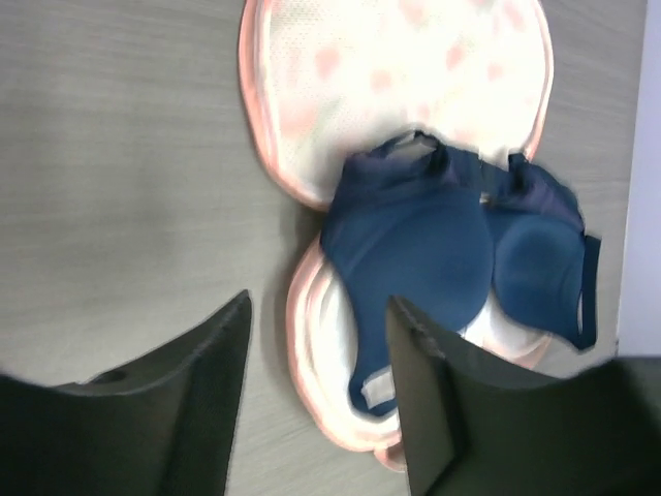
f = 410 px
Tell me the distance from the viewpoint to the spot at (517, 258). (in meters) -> 0.343m
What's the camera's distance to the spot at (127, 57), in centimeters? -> 18.9cm
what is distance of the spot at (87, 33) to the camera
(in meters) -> 0.179m
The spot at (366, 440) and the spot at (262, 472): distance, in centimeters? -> 7.1cm
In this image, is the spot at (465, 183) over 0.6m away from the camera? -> no
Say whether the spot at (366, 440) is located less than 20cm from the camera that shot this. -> no
